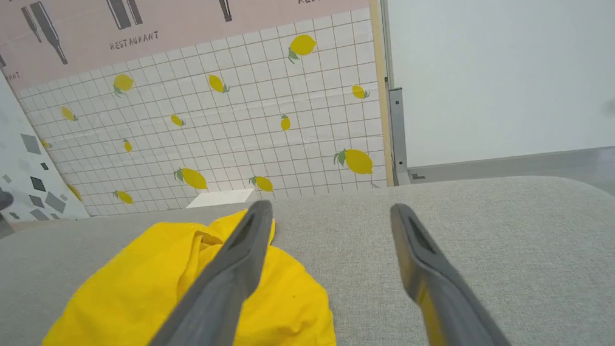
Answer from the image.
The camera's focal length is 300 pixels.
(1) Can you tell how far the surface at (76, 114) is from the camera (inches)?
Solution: around 42.2 in
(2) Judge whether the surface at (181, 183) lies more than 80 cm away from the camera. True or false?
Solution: true
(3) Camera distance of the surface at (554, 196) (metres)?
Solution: around 0.358 m
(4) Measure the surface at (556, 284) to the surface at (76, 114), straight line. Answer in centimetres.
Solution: around 135.1 cm
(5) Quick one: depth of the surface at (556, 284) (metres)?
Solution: around 0.240 m
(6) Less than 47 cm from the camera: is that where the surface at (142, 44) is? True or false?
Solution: false
